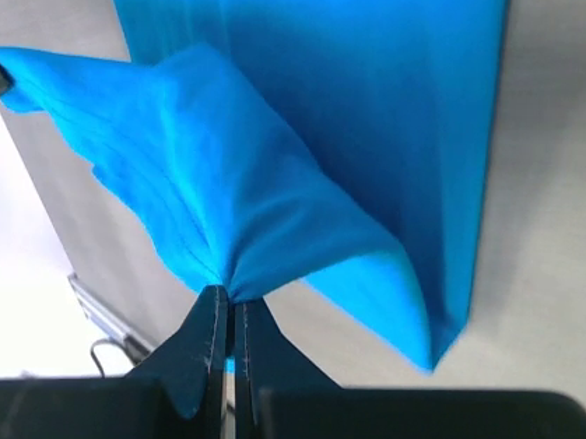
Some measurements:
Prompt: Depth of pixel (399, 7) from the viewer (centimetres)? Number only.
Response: 16.9

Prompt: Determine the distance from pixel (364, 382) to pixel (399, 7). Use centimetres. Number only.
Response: 19.8

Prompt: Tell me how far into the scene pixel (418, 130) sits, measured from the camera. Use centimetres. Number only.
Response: 18.5

